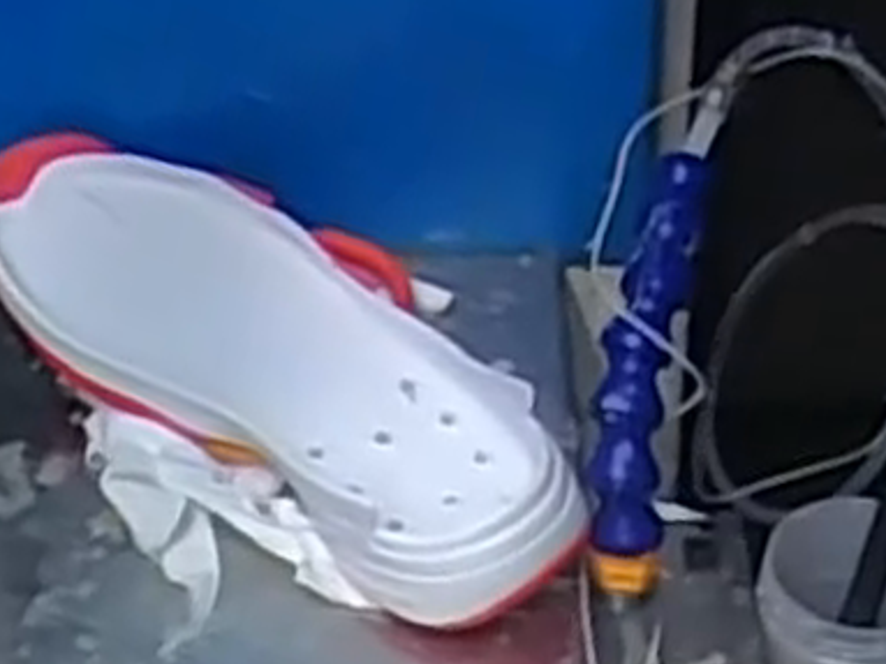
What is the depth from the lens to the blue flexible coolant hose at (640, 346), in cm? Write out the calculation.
Opposite edges: (671, 152), (611, 591)
Real size across the line of sight ≈ 14.6 cm
Apparent size = √((671 − 611)² + (591 − 152)²) = 443 px
Focal length ≈ 1790 px
Depth = focal length × real size ÷ apparent size = 1790 × 14.6 ÷ 443 = 59.0 cm
